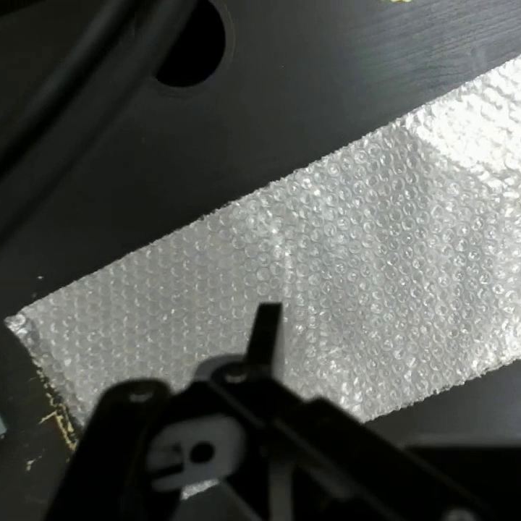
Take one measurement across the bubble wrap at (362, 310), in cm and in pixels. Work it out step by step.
Actual span: about 21.7 cm
Edge pixels: (292, 172), (410, 405)
Span in the image = sqrt((410 - 292)^2 + (405 - 172)^2) = 261 px
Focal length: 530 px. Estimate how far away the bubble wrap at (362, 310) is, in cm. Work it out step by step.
Distance = focal length * actual span / span in the image = 530 * 21.7 / 261 = 44.1 cm
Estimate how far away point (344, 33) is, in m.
0.409
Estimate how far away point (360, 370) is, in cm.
44.6
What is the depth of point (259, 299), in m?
0.439
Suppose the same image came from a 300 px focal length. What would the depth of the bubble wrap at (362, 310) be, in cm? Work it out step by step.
Distance = focal length * actual span / span in the image = 300 * 21.7 / 261 = 24.9 cm
